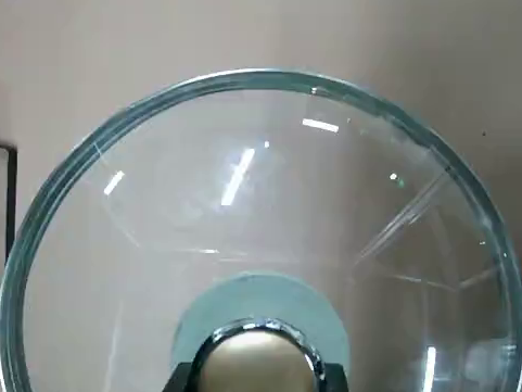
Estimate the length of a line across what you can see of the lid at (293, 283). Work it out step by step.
Real size ≈ 22.2 cm
Edge pixels: (2, 290), (519, 279)
Size in pixels = √((519 - 2)² + (290 - 279)²) = 517 px
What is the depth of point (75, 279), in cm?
19.9
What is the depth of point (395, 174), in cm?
20.0
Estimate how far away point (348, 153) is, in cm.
20.1
